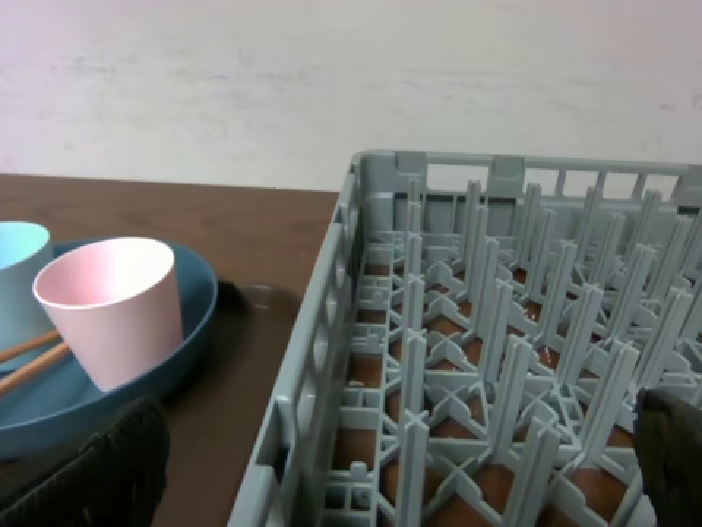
Scanning the photo from its right edge to its left, does the centre come after or before the pink cup? Format: JSON
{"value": "before"}
Cropping away the half of the image without the part of the blue plate at [146, 382], which half would be kept, right or left? Format: JSON
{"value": "left"}
